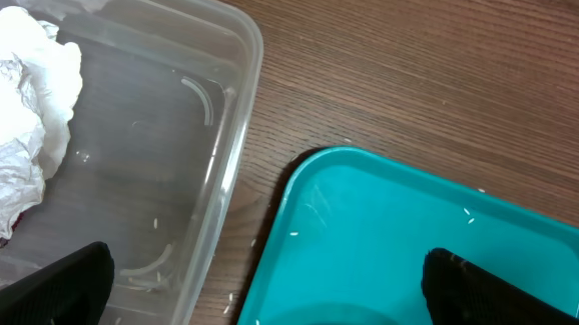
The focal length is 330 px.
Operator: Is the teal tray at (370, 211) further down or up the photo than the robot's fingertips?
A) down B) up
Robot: B) up
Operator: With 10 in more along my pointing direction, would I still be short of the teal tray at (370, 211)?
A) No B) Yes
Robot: A) No
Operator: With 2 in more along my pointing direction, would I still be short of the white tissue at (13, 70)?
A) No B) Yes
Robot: B) Yes
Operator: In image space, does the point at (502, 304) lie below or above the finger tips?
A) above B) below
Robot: B) below
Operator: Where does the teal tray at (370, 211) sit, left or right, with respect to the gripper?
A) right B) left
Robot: A) right
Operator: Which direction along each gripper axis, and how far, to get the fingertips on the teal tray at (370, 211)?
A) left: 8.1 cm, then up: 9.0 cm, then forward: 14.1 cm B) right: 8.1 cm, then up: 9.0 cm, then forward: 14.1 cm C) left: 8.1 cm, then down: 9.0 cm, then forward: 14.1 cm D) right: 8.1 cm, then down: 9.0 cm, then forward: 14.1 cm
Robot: D) right: 8.1 cm, then down: 9.0 cm, then forward: 14.1 cm
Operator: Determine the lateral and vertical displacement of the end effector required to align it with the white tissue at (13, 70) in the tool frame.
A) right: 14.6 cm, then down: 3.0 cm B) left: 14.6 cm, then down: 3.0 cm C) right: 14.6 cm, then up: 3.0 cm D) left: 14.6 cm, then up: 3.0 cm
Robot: D) left: 14.6 cm, then up: 3.0 cm
